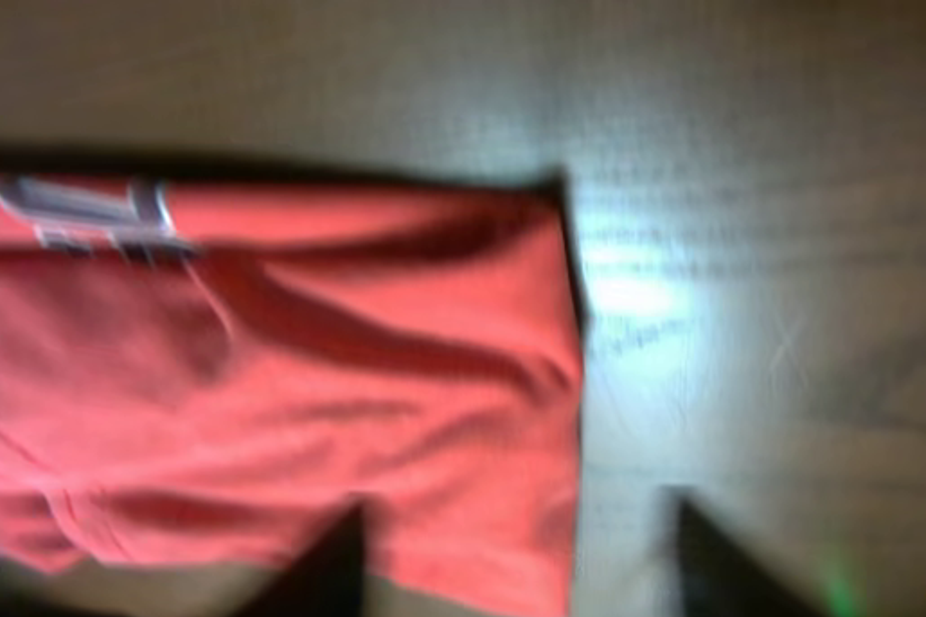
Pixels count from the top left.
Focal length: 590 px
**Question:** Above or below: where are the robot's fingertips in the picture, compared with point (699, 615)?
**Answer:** above

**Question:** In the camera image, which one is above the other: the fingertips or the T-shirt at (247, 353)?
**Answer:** the T-shirt at (247, 353)

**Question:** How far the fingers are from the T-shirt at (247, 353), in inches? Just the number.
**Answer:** 4.6

